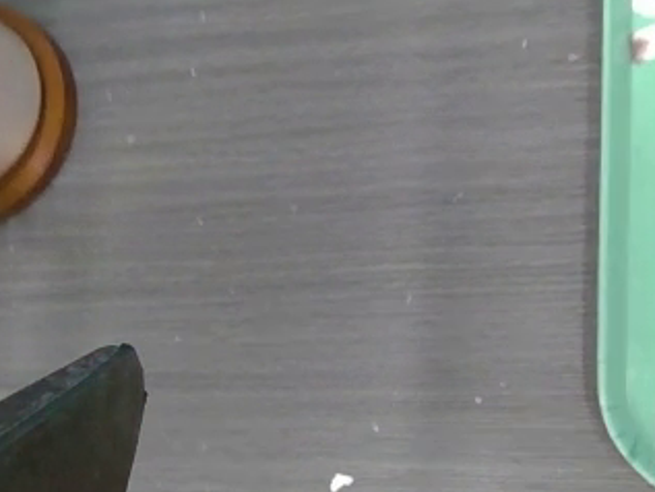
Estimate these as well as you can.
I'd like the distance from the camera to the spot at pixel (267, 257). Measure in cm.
40.0 cm

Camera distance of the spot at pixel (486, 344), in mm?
366 mm

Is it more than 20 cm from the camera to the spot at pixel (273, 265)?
Yes

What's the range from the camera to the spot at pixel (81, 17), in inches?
17.6 in

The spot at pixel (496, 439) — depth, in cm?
35.9 cm

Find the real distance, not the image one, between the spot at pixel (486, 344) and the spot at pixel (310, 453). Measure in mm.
88 mm

